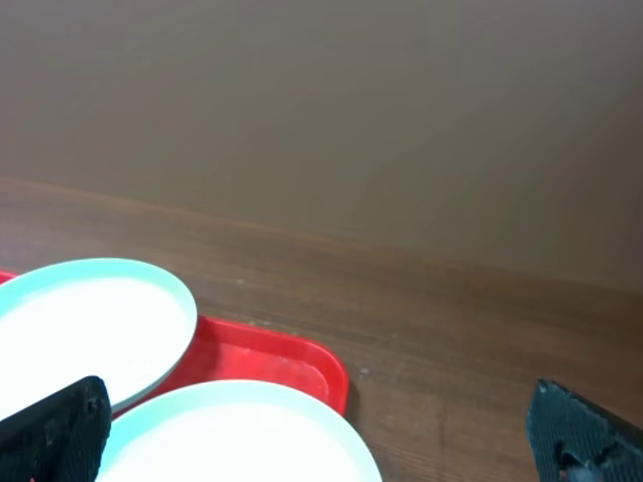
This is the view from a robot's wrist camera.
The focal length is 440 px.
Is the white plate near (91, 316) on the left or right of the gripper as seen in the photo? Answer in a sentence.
Relative to the end effector, the white plate near (91, 316) falls on the left.

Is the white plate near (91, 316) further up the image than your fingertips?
Yes.

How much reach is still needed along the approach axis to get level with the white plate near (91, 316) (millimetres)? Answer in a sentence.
Looking down the gripper's axis, the fingertips are behind the white plate near (91, 316) by 253 mm.

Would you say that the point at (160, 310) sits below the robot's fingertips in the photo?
No.

